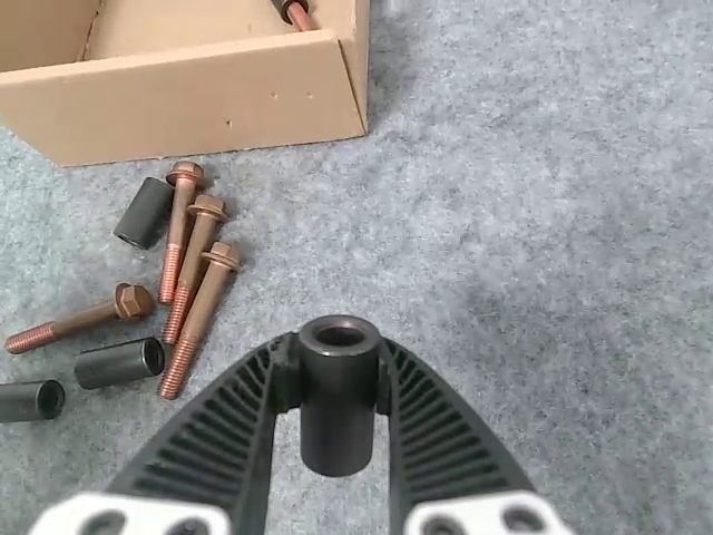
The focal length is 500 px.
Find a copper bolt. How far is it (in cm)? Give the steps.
Pixel: (224, 256)
Edge pixels: (175, 398), (225, 244)
Size in the image = √((225 − 175)² + (398 − 244)²) = 162 px
Real size ≈ 7.4 cm
Depth = focal length × real size / size in the image = 500 × 7.4 / 162 = 22.8 cm
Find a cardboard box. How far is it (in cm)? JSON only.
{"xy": [109, 80], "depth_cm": 22.8}
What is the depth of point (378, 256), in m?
0.24
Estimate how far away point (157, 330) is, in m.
0.24
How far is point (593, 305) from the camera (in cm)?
21.5
